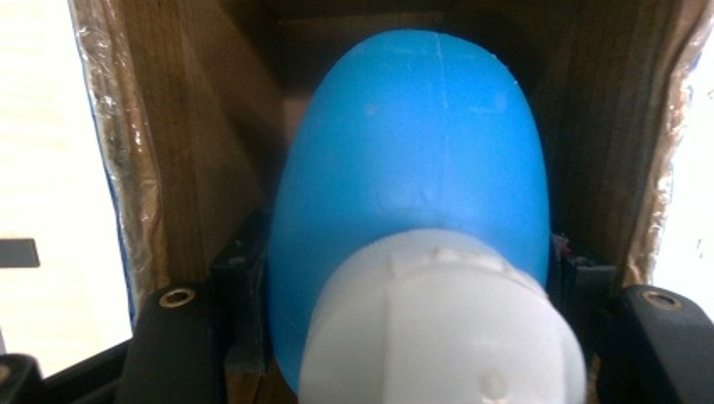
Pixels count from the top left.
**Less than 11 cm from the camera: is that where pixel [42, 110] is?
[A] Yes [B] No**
[B] No

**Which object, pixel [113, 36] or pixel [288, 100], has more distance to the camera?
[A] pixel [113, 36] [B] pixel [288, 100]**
[B] pixel [288, 100]

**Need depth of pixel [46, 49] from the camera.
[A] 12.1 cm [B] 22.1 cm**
[B] 22.1 cm

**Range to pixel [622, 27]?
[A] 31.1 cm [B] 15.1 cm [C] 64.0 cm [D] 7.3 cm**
[D] 7.3 cm

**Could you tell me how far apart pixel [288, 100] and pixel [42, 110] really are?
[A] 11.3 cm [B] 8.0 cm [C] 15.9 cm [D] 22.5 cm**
[C] 15.9 cm

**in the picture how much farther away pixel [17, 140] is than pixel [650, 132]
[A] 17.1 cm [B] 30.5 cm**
[A] 17.1 cm

